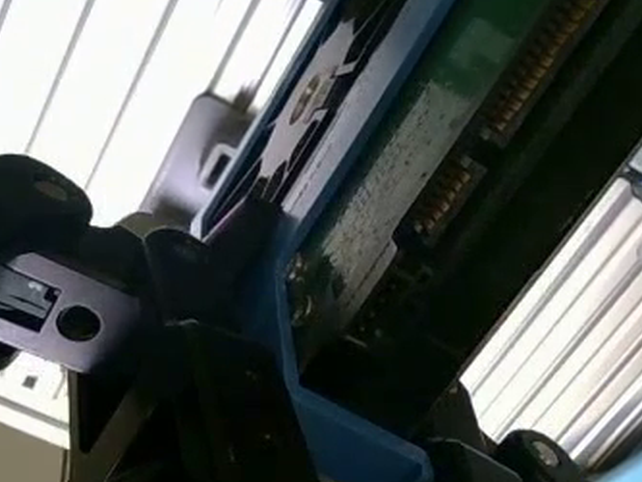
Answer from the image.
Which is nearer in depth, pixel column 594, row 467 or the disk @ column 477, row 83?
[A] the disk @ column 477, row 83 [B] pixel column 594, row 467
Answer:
A
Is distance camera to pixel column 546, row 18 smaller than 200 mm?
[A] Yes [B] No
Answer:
A
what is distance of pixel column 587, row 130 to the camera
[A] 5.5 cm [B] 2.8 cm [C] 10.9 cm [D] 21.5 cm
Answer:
C
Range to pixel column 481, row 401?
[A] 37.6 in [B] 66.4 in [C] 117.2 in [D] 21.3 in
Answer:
D
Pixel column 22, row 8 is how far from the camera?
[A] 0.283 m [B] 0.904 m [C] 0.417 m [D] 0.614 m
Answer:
C
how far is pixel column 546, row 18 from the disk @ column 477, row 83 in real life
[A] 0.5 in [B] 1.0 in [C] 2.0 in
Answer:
A
